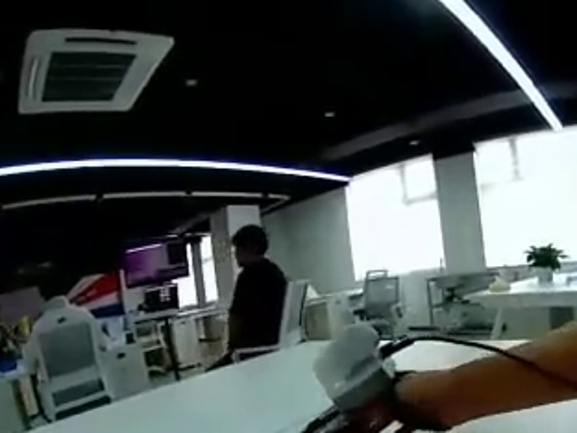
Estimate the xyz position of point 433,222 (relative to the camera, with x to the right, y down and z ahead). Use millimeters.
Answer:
(1960, 53, 5102)

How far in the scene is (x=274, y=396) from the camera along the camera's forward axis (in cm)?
72.5

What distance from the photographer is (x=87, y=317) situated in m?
2.299

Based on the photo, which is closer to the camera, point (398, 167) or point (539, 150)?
point (539, 150)

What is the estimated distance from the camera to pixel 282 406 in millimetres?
655

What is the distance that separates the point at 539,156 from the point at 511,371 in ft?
15.712

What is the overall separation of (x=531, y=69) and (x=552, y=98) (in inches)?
21.14

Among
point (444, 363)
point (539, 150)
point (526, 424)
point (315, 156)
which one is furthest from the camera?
point (315, 156)

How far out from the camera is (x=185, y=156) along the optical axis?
447.2 centimetres

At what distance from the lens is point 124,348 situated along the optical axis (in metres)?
2.808

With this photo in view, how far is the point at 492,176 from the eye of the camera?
4502mm

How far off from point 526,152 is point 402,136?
158.2cm

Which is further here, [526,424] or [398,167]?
[398,167]

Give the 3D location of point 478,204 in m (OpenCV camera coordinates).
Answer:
(2.372, -0.233, 4.604)

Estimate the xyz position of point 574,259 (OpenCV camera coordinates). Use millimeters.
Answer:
(3230, 337, 3616)

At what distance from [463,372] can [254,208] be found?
7059 millimetres

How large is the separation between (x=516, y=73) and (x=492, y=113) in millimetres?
1613

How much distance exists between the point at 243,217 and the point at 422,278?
3536 mm

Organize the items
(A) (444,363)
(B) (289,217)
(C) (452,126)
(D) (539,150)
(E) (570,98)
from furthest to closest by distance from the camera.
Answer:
(B) (289,217) > (C) (452,126) > (D) (539,150) > (E) (570,98) > (A) (444,363)

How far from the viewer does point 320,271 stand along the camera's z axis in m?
6.475

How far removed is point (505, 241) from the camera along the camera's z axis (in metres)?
4.261

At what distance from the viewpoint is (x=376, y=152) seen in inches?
224.46

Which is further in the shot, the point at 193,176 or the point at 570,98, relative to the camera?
the point at 193,176
